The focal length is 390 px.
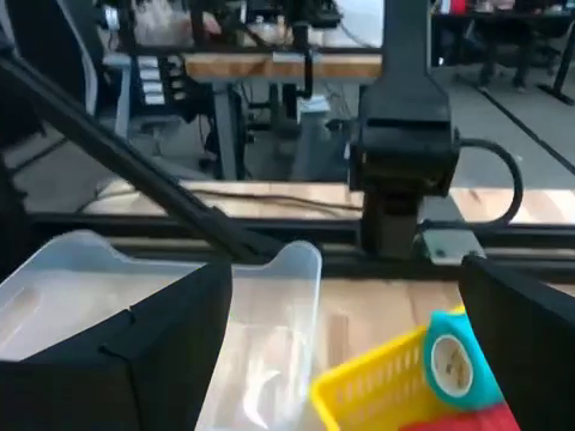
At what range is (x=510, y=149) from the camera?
8.194ft

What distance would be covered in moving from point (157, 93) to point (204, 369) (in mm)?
1533

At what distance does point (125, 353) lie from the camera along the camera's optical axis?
6.0 centimetres

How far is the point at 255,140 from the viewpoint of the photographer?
2.548 meters

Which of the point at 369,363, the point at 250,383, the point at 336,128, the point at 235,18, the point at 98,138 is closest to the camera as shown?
the point at 369,363

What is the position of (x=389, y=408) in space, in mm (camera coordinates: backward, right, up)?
(-235, 64, -120)

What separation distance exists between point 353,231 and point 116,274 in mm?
217

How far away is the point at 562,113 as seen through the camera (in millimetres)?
3078

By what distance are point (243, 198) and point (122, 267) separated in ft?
0.679

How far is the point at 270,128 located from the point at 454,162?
248.5 centimetres

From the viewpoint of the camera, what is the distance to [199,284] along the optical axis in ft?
0.288

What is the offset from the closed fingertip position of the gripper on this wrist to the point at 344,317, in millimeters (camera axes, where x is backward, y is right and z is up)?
(-213, 28, -67)

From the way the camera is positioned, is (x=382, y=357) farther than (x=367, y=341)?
No

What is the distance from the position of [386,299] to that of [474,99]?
373.7 cm

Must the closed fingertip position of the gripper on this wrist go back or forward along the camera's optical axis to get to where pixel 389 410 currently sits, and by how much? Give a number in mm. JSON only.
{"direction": "forward", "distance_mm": 127}

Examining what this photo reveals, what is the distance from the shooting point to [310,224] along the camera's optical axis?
0.404m

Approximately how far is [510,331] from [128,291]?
30.1cm

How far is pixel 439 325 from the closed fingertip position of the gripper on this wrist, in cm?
13.9

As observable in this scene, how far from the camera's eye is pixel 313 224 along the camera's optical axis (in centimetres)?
40.4

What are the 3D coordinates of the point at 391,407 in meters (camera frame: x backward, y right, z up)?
(-0.235, 0.065, -0.119)

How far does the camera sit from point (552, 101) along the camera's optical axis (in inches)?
132.75

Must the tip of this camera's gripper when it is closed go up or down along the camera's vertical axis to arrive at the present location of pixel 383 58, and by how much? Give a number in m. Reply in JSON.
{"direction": "up", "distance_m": 0.147}

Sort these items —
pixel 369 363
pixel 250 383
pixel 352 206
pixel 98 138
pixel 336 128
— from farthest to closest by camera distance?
pixel 336 128 → pixel 352 206 → pixel 98 138 → pixel 250 383 → pixel 369 363

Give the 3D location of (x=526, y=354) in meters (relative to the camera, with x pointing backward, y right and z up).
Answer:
(-0.076, 0.049, -0.029)

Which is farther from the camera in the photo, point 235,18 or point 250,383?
point 235,18

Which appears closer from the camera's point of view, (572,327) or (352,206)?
(572,327)

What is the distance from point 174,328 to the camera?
0.240 feet
